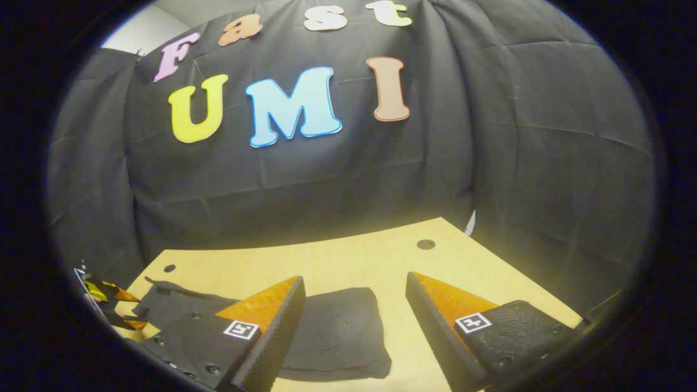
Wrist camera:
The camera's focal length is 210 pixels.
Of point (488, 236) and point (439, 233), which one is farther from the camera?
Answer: point (488, 236)
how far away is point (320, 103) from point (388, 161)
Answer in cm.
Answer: 35.5
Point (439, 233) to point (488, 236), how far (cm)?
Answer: 32.8
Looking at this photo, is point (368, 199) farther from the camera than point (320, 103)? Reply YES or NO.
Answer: YES
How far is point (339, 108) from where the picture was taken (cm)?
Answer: 66.5
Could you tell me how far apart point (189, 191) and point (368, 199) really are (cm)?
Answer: 75.2
